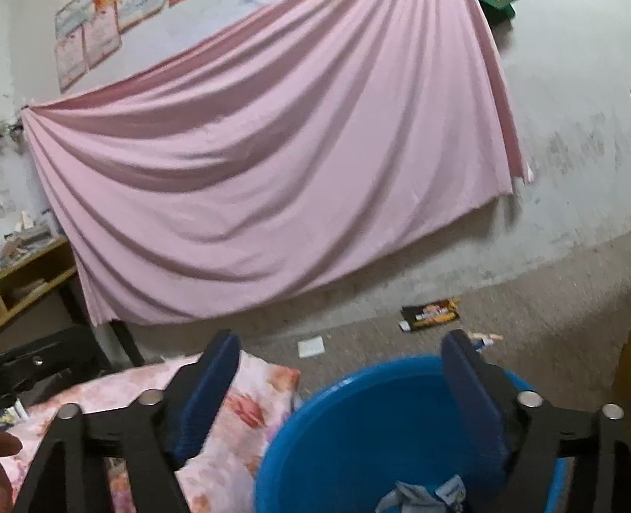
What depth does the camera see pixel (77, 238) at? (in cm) About 102 centimetres.
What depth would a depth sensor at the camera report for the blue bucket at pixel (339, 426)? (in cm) 31 centimetres, roughly.
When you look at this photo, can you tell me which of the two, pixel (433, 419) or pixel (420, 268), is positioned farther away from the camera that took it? Probably pixel (420, 268).
